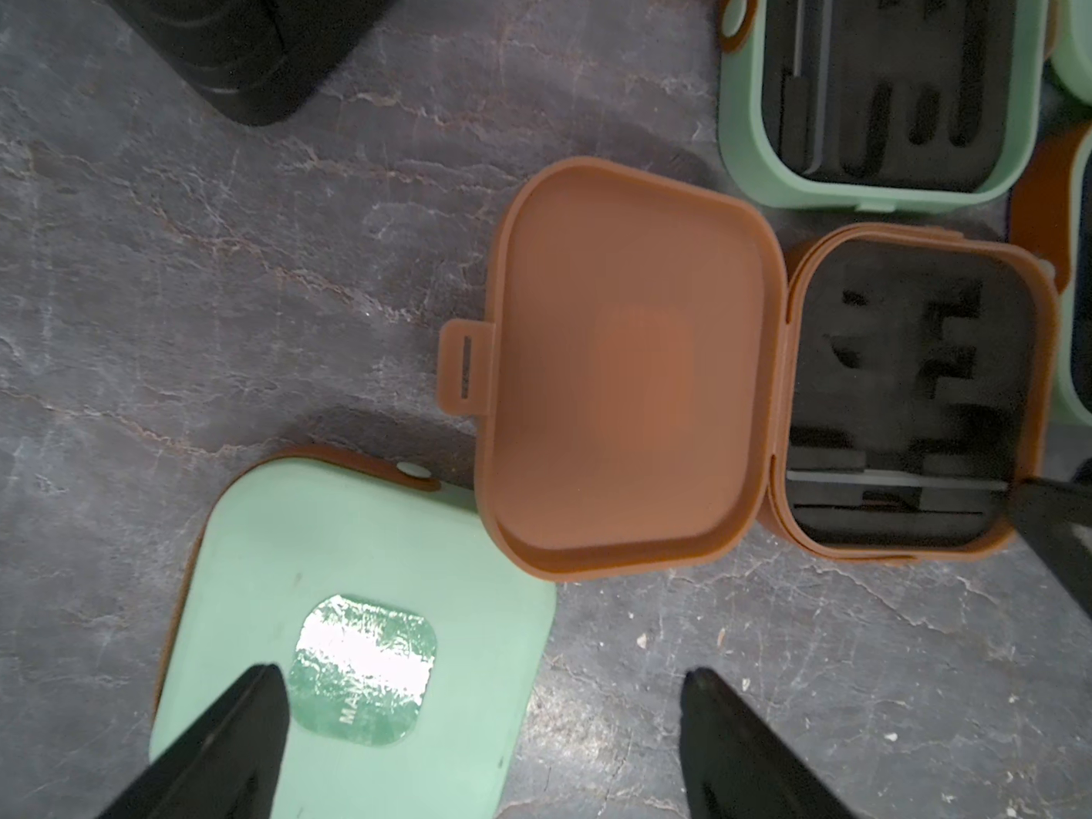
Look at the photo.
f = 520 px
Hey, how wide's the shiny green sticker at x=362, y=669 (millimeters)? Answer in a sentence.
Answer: The width of the shiny green sticker at x=362, y=669 is 40 millimeters.
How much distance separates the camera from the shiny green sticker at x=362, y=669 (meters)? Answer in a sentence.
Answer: The shiny green sticker at x=362, y=669 is at a depth of 0.153 meters.
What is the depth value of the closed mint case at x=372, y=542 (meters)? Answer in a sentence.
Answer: The closed mint case at x=372, y=542 appears at a camera distance of 0.150 meters.
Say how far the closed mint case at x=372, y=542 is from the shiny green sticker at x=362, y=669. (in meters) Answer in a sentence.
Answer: The actual distance between the closed mint case at x=372, y=542 and the shiny green sticker at x=362, y=669 is close to 0.036 meters.
